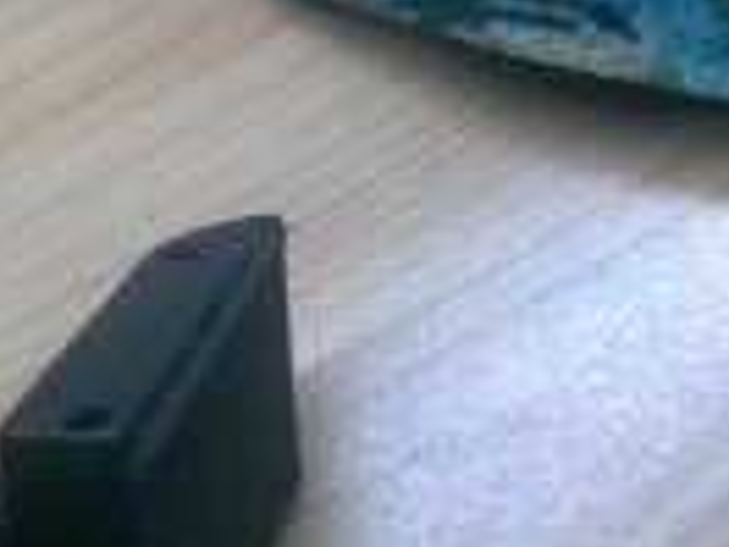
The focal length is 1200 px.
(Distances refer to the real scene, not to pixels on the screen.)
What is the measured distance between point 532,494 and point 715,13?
4.8 centimetres

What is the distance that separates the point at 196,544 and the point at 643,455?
0.150ft

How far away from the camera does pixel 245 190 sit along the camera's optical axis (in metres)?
0.12

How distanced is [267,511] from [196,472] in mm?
19

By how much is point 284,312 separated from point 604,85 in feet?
0.17

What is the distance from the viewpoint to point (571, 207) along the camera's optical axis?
0.12 metres

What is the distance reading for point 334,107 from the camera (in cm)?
12.9

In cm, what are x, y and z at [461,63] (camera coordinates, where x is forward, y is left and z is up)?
(13.0, -1.1, 2.3)

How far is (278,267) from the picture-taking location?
0.303 ft

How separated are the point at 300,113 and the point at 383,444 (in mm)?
39

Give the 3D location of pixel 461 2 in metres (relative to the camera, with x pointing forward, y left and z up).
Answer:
(0.119, -0.010, 0.027)

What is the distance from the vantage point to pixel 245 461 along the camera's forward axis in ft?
0.28

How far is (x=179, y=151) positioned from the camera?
12.8 cm

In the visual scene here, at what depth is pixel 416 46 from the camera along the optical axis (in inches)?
5.17

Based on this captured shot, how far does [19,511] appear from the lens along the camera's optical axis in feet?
0.23

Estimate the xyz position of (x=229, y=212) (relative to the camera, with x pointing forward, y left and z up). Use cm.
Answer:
(12.3, 1.3, 0.6)

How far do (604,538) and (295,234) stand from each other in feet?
0.14

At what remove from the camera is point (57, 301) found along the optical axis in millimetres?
121
